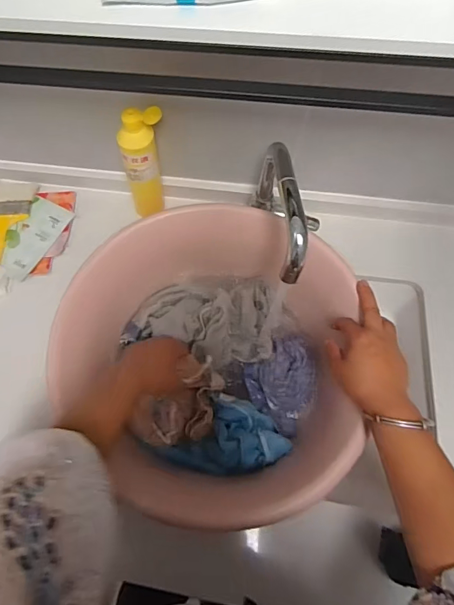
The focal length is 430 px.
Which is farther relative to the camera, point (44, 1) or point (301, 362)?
point (301, 362)

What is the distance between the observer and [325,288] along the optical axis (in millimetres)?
640

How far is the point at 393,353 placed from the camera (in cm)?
53.6

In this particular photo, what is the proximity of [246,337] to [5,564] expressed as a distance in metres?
0.446

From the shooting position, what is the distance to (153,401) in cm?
64.4

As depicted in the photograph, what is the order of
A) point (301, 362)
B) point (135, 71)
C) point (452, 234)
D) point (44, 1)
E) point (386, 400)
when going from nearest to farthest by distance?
point (44, 1), point (386, 400), point (135, 71), point (301, 362), point (452, 234)

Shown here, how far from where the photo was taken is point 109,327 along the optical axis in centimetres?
67.4

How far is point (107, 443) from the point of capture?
47.9cm

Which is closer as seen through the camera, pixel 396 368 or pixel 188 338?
pixel 396 368

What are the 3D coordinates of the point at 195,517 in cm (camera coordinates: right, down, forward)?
(-3.9, 23.6, 51.0)

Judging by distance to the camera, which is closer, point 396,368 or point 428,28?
point 428,28

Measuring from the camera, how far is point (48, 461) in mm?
391

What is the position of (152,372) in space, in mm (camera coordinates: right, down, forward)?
(-100, 89, 563)

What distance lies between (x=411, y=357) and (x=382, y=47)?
1.792ft

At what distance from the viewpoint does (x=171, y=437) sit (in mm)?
633

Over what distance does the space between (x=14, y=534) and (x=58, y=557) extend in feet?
0.127

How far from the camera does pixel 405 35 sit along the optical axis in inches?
14.70

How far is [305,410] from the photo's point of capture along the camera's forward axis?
69.1 cm

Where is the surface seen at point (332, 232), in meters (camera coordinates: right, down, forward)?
(0.175, -0.125, 0.747)

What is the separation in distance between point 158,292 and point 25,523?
43.0 cm

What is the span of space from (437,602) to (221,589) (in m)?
0.298

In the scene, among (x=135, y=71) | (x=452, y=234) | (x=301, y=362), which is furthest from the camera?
(x=452, y=234)

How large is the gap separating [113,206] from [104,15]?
0.430 metres
